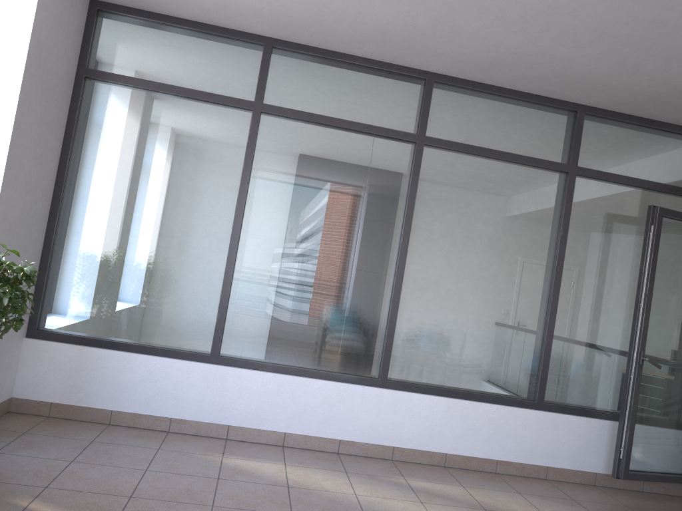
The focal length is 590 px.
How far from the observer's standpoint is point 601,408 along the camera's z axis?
4.59 m

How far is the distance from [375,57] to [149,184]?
6.20 ft

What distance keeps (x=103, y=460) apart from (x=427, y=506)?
1.88 m

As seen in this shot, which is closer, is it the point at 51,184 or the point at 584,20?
the point at 584,20

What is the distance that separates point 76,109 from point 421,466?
3.52 m

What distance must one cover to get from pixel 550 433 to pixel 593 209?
1.76 metres

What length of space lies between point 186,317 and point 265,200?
3.30 feet

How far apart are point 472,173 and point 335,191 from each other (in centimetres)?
107

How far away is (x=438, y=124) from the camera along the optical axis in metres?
4.49

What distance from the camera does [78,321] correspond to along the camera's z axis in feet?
13.4

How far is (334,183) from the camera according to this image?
14.3 ft

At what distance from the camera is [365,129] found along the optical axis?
4385 mm

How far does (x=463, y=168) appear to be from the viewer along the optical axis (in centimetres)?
450

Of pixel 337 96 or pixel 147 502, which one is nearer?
pixel 147 502

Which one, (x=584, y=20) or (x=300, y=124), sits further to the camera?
(x=300, y=124)

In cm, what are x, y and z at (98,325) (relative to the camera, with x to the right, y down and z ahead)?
(-168, 48, 411)

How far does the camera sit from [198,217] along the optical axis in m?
4.23

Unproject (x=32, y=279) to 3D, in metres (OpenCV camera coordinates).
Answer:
(-1.42, 0.11, 2.73)

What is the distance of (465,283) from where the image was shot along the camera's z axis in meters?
4.48

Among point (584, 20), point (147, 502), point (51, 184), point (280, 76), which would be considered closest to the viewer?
point (147, 502)

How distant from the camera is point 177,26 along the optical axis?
4246mm

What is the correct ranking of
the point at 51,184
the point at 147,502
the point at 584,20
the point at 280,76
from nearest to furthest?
the point at 147,502
the point at 584,20
the point at 51,184
the point at 280,76

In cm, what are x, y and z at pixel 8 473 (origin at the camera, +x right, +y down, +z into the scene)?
(-166, 109, 294)
